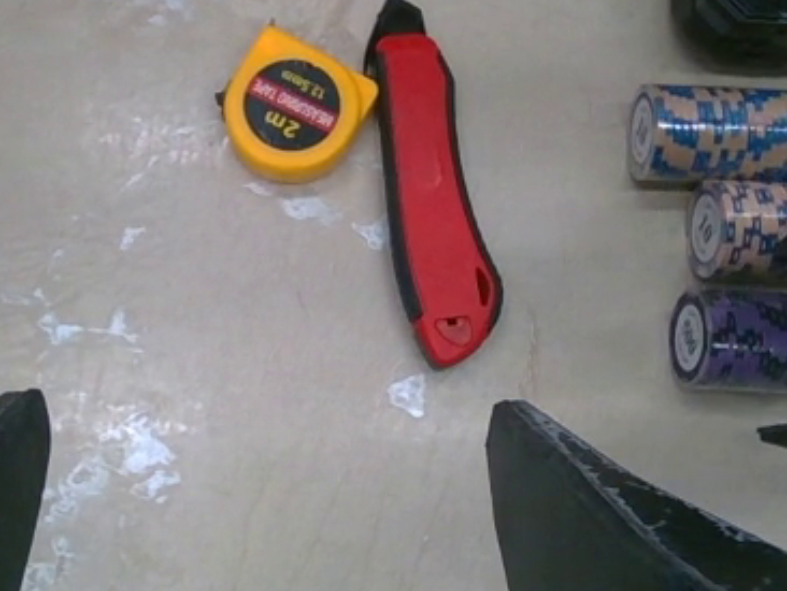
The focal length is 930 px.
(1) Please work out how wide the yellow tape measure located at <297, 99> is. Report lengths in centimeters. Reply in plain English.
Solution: It measures about 5.6cm.
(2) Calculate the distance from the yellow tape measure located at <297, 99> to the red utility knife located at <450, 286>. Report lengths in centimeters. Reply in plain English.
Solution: Around 9.9cm, point to point.
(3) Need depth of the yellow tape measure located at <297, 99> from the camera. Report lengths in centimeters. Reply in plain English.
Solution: Around 38.4cm.
